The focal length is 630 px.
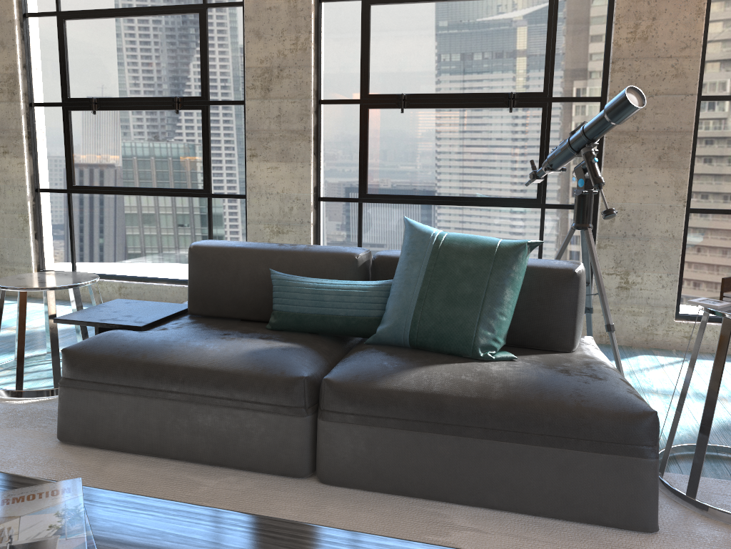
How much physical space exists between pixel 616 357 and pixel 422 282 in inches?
51.3

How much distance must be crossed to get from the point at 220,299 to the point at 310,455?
2.95 ft

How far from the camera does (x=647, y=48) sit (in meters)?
3.50

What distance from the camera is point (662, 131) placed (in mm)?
3553

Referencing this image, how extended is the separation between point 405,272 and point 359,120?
2.03 m

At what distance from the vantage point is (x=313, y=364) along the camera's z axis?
2.18 meters

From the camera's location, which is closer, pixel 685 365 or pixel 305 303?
pixel 305 303

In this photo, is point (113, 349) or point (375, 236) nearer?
point (113, 349)

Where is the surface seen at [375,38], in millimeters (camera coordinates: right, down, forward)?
(65, -1472, 3949)

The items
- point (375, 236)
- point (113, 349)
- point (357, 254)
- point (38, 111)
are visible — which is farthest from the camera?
point (38, 111)

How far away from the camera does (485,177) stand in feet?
12.8

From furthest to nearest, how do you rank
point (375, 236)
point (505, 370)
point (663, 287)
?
1. point (375, 236)
2. point (663, 287)
3. point (505, 370)

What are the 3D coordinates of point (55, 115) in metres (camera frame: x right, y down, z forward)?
(-2.27, -1.16, 4.63)

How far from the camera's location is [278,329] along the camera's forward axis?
248 cm

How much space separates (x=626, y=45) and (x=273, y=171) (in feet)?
7.37

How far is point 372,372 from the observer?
204 cm

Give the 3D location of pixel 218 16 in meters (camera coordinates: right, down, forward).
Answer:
(-0.97, -1.71, 4.19)

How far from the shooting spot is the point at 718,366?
6.27 ft

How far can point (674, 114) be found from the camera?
3522 mm

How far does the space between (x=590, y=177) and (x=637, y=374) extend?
3.42 ft

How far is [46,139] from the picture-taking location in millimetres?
4682

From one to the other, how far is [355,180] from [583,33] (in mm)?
1603
